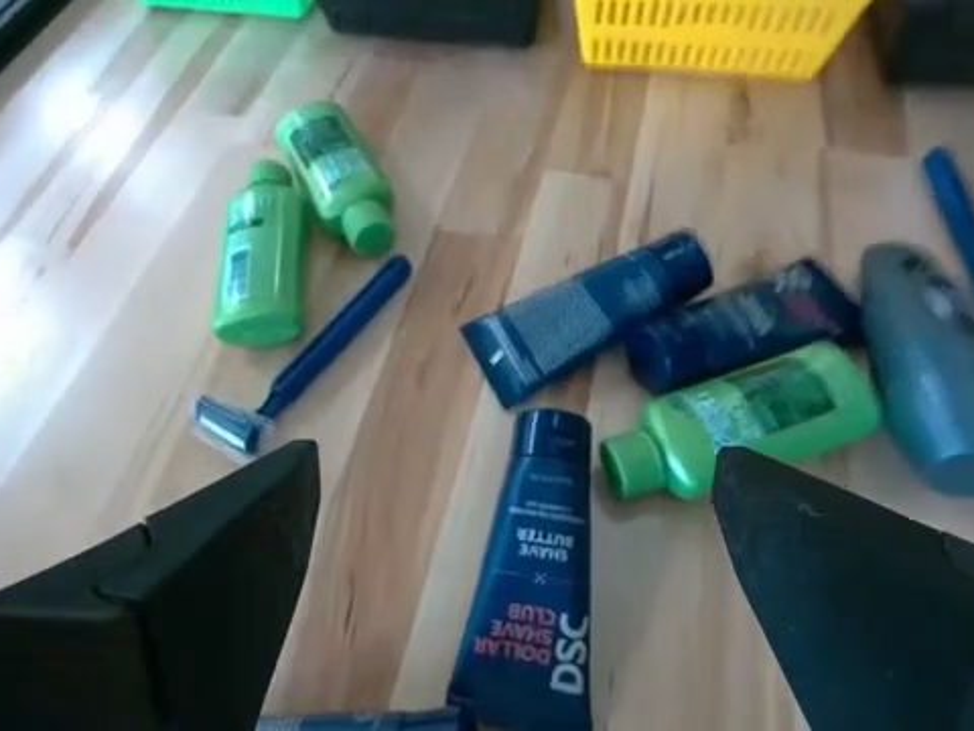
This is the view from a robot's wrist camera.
the dark blue shave butter tube located at <532, 342> end-to-end length - 4.1 in.
the dark blue shave butter tube located at <532, 342> est. width - 1.3 in.
3D dist the dark blue shave butter tube located at <532, 342> to the green bottle located at <790, 407> - 4.0 in.
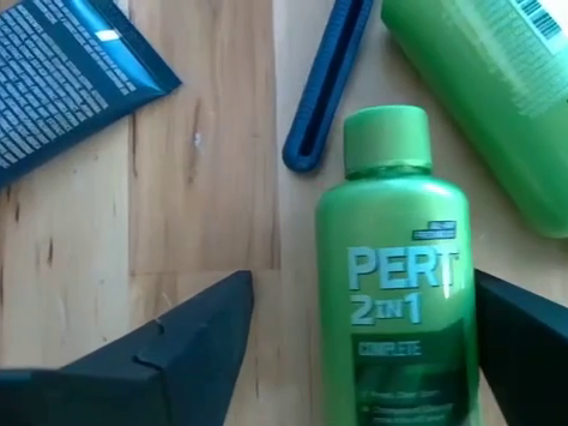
the ribbed cap located at <387, 130> end-to-end length - 0.8 in.
the ribbed cap located at <387, 130> est. width - 0.5 in.
3D dist the ribbed cap located at <387, 130> to the green bottle located at <402, 376> - 2.1 in.
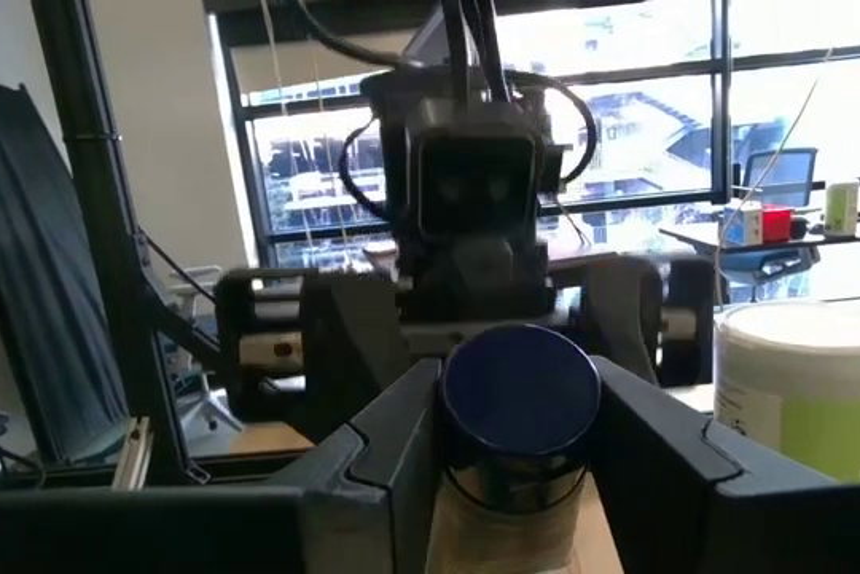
the dark round cap est. width - 1.1 in.
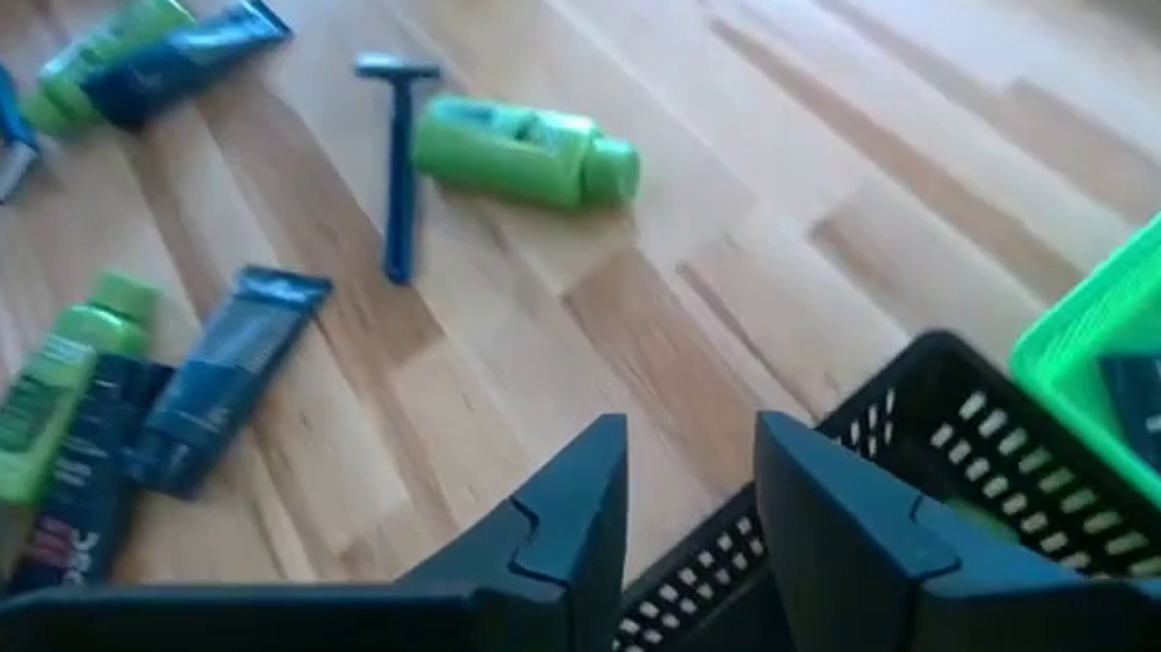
the dark tube located at <178, 65> est. width - 1.2 in.
